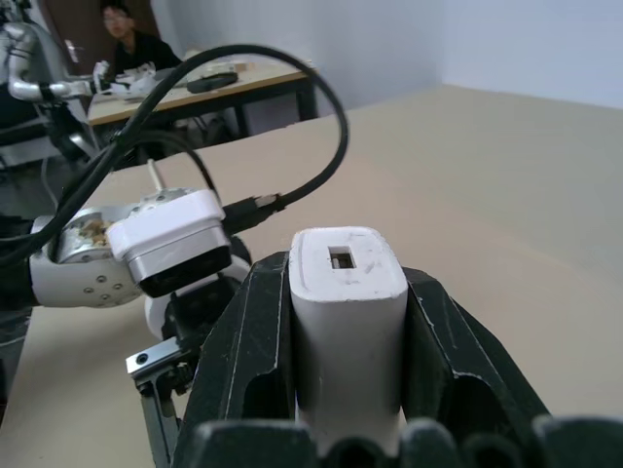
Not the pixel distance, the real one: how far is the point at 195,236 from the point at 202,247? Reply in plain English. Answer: The distance separating the point at 195,236 and the point at 202,247 is roughly 0.006 m.
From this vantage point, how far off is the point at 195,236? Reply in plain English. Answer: The range from the camera to the point at 195,236 is 0.164 m.
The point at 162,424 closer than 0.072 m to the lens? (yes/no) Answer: no
